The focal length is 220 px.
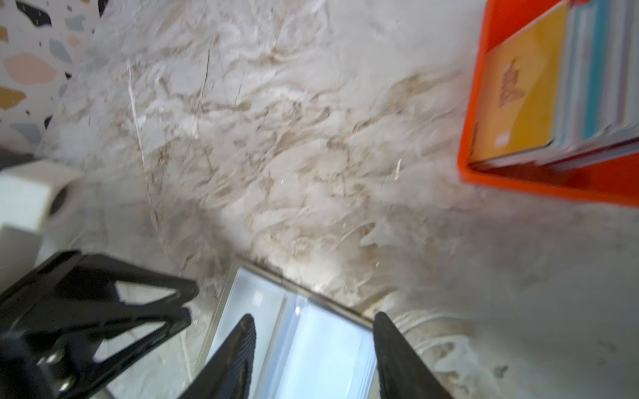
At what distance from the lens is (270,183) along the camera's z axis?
23.1cm

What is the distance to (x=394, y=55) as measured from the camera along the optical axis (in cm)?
21.6

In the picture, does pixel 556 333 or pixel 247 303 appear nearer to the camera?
pixel 556 333

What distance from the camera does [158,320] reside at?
0.15 meters

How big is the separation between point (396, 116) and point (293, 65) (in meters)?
0.13

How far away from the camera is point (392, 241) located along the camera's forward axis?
0.18 meters

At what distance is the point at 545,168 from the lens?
15.6 cm

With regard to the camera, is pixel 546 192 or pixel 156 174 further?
pixel 156 174

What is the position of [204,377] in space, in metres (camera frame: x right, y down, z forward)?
(-0.031, 0.047, 0.063)

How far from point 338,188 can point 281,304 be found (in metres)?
0.11

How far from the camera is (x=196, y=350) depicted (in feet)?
0.72

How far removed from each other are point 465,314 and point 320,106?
0.21 m

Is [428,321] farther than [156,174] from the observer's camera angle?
No

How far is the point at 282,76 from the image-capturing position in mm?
256

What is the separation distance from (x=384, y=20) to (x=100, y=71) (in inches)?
18.99

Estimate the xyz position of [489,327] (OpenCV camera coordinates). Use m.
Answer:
(0.118, 0.082, 0.151)

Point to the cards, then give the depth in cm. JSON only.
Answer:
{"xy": [518, 103], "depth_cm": 14.2}

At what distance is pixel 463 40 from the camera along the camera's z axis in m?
0.20
